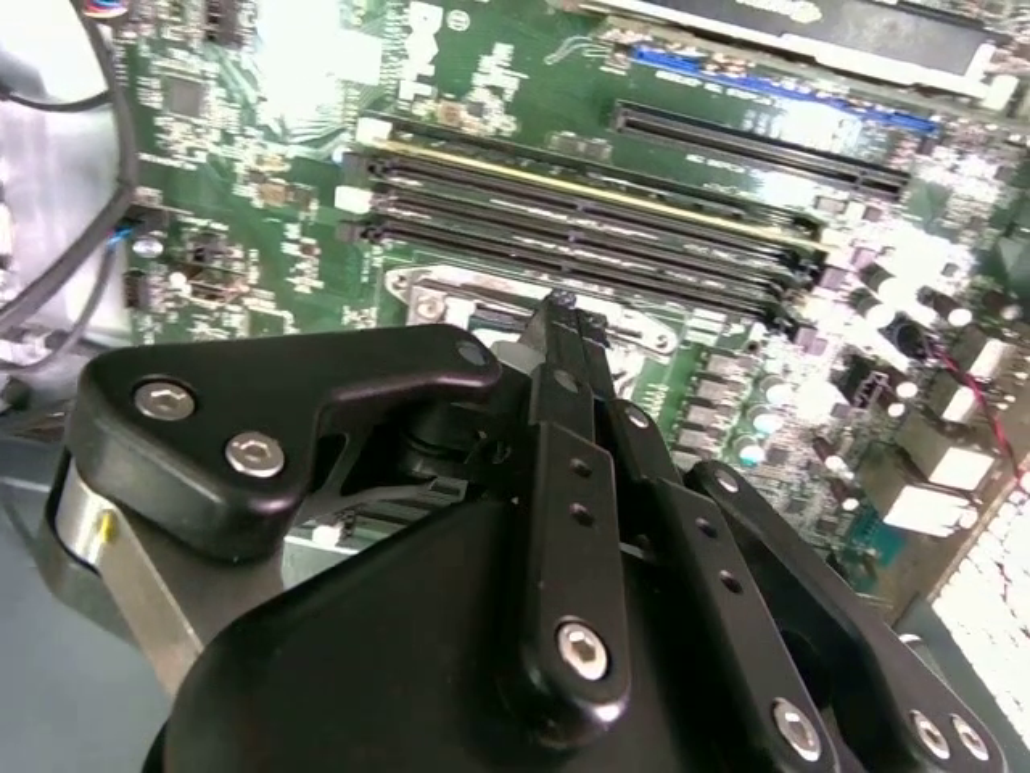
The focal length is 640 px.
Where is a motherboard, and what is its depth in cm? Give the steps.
Position in the image: (778, 189)
Endpoints: (126, 296), (1019, 296)
Size in pixels = 1019 - 126 = 893 px
Physical size ≈ 30.4 cm
Depth = focal length · physical size / size in pixels = 640 · 30.4 / 893 = 21.8 cm
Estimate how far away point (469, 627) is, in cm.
6.8
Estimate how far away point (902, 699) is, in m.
0.080
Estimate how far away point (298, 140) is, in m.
0.201
